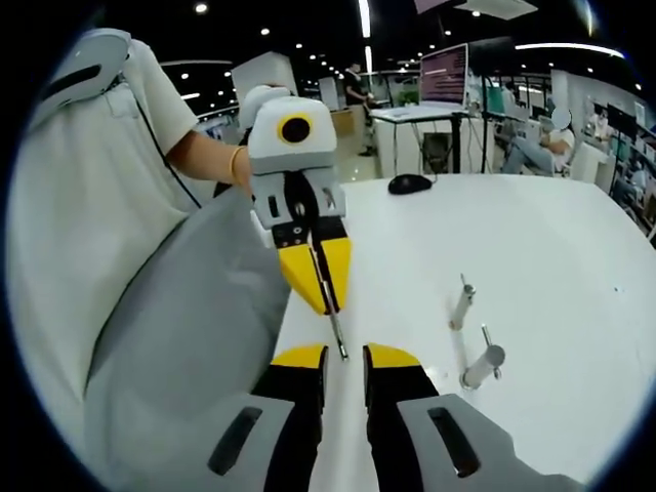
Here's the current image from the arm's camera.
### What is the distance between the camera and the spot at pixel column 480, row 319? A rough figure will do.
0.21 m

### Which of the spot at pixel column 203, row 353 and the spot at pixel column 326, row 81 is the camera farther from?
the spot at pixel column 326, row 81

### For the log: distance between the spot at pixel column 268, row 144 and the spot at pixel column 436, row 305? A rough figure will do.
0.25 m

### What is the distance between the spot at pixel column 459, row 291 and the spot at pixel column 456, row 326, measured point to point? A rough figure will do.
0.06 m

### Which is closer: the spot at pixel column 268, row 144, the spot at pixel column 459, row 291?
the spot at pixel column 268, row 144

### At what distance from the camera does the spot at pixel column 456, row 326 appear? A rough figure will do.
0.21 m

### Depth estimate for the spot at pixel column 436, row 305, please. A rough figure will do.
0.24 m

